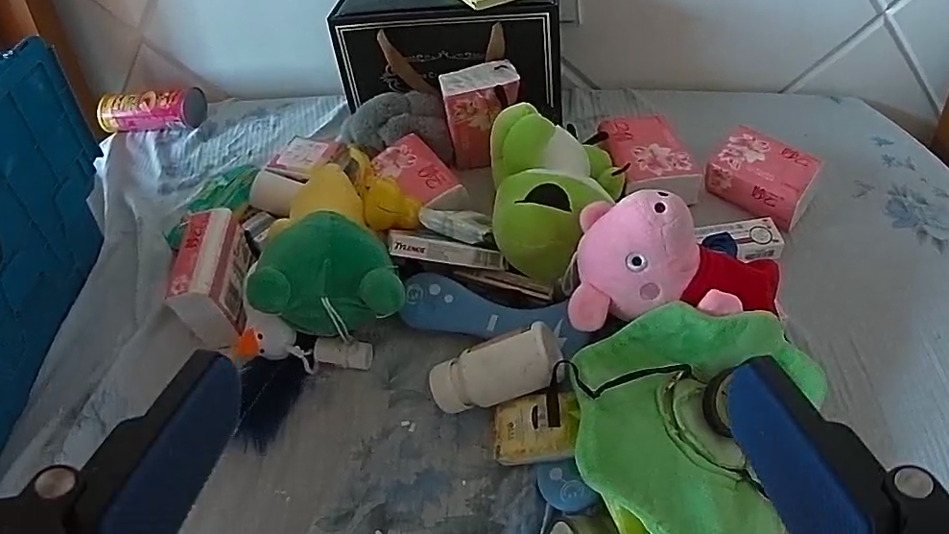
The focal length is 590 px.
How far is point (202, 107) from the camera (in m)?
0.89
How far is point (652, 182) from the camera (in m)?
0.60
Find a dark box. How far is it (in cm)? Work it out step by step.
Position in the image: (429, 24)
Endpoints: (336, 54), (559, 46)
Span in pixels = √((559 − 336)² + (54 − 46)²) = 223 px
Actual span ≈ 27.7 cm
Depth = focal length × actual span ÷ span in pixels = 590 × 27.7 ÷ 223 = 73.3 cm
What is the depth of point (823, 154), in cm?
68.4
